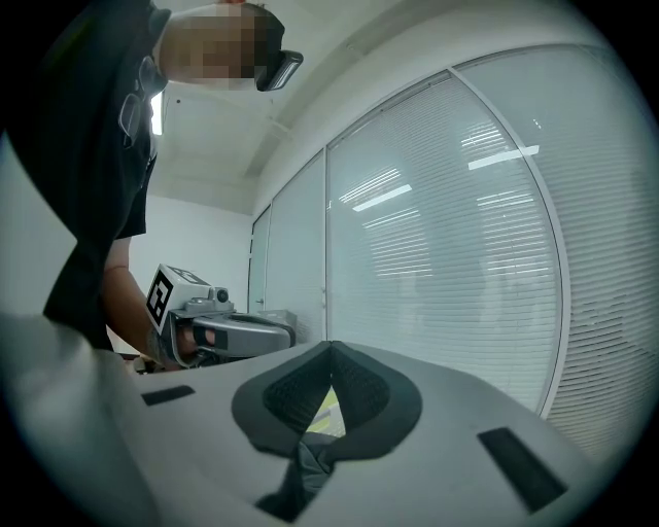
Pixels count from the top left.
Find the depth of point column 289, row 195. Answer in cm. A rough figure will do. 155 cm
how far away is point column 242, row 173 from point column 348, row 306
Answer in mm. 3153 mm
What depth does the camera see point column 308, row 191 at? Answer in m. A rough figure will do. 1.28 m
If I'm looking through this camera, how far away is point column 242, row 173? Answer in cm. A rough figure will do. 250 cm
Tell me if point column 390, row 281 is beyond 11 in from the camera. yes
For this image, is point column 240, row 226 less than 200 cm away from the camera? no
